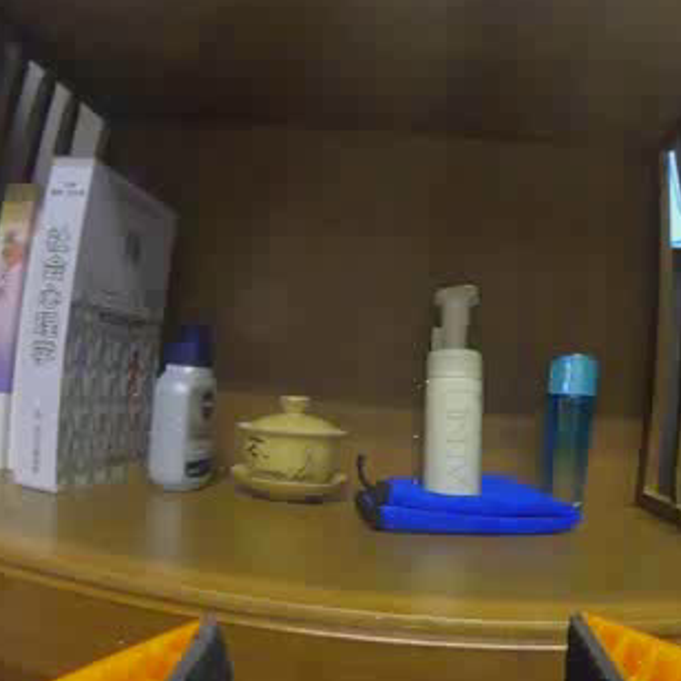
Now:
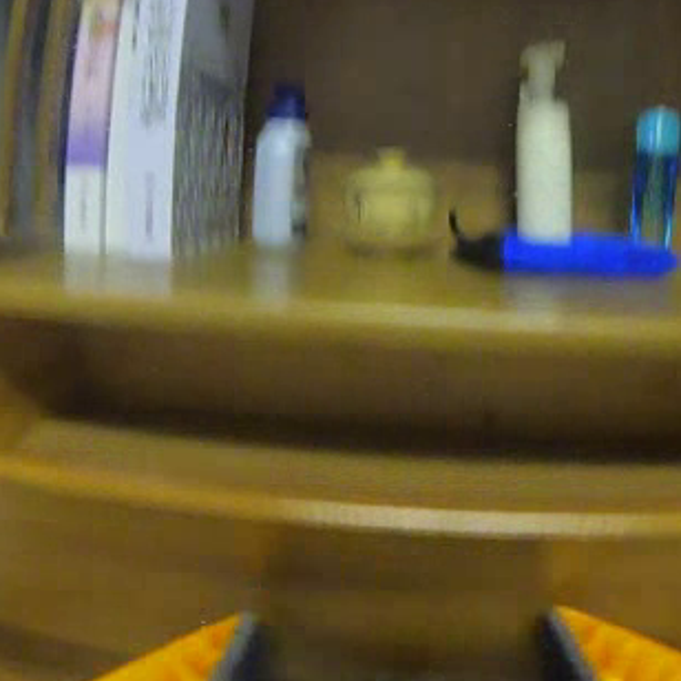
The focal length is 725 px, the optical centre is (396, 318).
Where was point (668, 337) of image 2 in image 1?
[497, 627]
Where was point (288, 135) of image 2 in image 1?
[187, 377]
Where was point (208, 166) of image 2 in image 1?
[109, 401]
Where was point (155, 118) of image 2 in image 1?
[46, 355]
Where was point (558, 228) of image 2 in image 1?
[464, 479]
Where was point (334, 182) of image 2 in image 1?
[236, 424]
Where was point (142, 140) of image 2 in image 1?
[35, 374]
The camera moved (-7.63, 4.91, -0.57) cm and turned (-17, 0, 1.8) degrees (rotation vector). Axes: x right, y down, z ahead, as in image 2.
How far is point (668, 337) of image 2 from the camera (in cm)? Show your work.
In image 1: (497, 627)
Lens distortion: too large to triangulate
Estimated depth ≈ 30.6 cm
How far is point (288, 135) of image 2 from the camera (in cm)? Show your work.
In image 1: (187, 377)
Lens distortion: too large to triangulate
Estimated depth ≈ 50.6 cm
